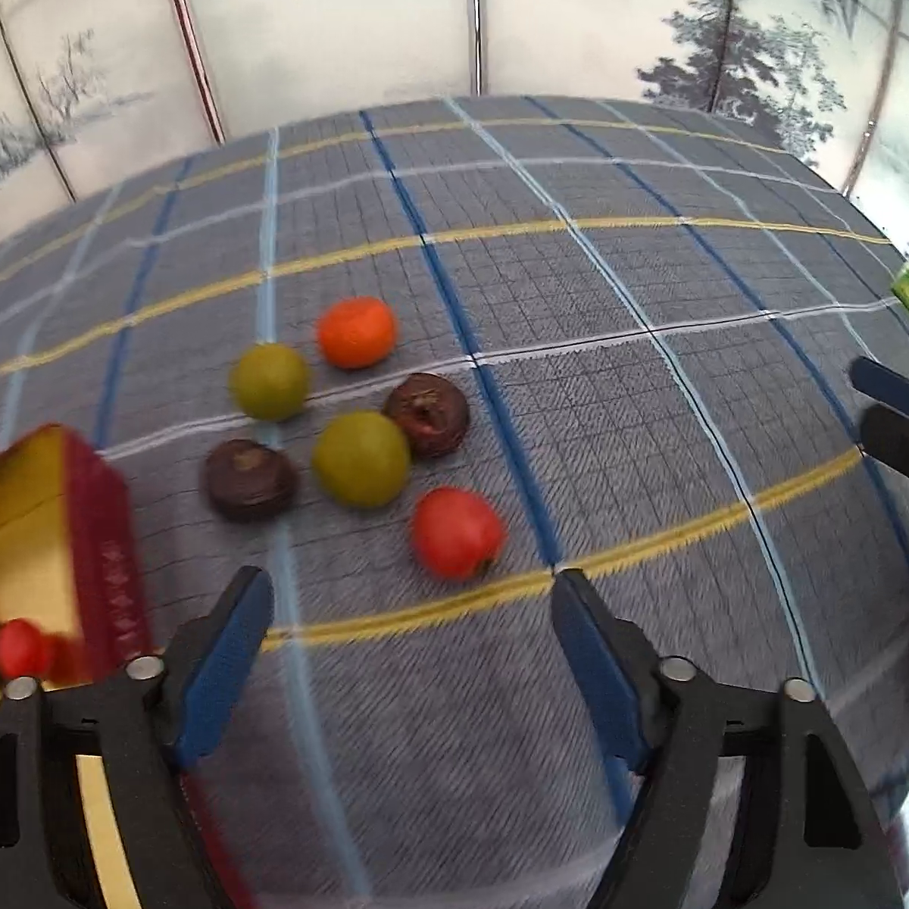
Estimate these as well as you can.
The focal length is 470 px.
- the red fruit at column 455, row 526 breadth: 0.032 m
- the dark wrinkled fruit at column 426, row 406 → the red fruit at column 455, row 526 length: 0.054 m
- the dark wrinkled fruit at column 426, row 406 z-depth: 0.186 m
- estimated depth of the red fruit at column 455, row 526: 0.153 m
